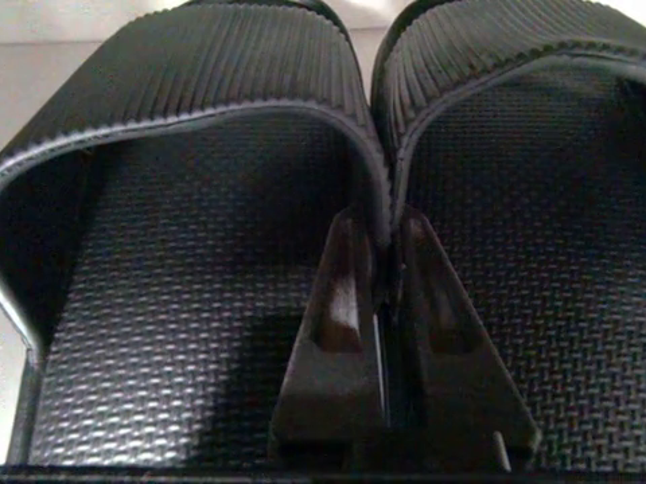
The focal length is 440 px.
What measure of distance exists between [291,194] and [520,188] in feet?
0.27

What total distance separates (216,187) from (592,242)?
0.413 feet

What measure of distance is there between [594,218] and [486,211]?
0.04 meters

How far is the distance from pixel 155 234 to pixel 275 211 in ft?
0.13

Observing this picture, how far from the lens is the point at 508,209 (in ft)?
0.49

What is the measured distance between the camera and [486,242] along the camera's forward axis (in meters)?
0.14

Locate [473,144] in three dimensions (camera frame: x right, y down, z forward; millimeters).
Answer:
(54, -35, 155)

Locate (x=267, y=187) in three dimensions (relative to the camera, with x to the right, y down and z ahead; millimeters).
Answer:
(-19, -19, 154)

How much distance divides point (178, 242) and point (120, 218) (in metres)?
0.02

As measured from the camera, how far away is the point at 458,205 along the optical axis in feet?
0.50

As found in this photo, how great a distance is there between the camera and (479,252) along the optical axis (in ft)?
0.47

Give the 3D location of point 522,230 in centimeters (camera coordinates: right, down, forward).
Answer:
(6.8, -0.4, 14.6)

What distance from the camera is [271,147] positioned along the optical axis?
0.498 feet

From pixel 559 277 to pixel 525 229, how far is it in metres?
0.02

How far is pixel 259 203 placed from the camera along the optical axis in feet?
0.50

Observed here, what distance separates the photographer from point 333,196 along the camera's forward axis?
15.2 centimetres

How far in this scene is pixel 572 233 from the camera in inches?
5.62

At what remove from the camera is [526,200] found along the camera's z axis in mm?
151
